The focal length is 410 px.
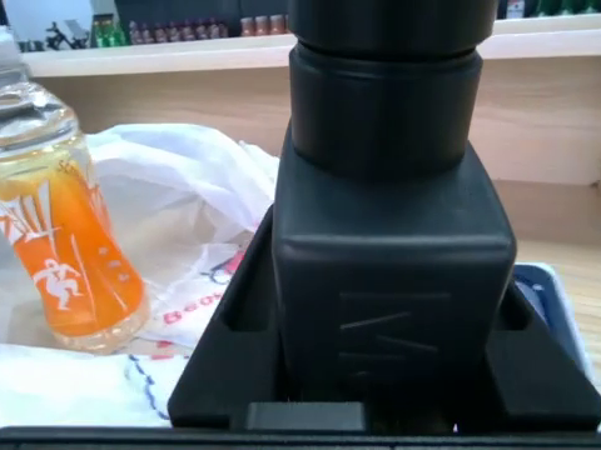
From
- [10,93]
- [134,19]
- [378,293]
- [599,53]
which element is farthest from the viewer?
[134,19]

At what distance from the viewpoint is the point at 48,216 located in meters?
0.266

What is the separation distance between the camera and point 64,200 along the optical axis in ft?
0.879

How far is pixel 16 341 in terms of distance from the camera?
31.2 cm

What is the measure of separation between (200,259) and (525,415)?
1.181 ft

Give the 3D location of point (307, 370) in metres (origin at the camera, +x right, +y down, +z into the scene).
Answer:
(0.001, 0.025, 0.071)

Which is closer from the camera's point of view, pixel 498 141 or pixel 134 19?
pixel 498 141

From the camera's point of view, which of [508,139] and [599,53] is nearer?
[599,53]

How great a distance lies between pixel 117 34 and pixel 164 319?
194.6 cm

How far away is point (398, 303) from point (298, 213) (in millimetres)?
20

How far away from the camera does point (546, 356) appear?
69 millimetres

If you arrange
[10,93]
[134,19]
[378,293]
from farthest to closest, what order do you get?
1. [134,19]
2. [10,93]
3. [378,293]

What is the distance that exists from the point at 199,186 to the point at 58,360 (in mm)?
181

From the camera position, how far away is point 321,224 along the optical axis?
0.193 ft

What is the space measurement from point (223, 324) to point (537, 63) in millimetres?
439

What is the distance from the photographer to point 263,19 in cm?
174.9

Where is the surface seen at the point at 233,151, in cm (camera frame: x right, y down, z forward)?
(-6.0, -6.7, 38.1)

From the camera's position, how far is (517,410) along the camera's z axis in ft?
0.196

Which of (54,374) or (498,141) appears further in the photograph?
(498,141)

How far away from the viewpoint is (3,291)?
32.7 cm

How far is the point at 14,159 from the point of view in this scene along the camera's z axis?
0.243m

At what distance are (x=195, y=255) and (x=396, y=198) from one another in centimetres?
36.0

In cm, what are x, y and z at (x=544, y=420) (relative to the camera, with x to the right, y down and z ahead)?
(3.7, 3.0, 5.9)
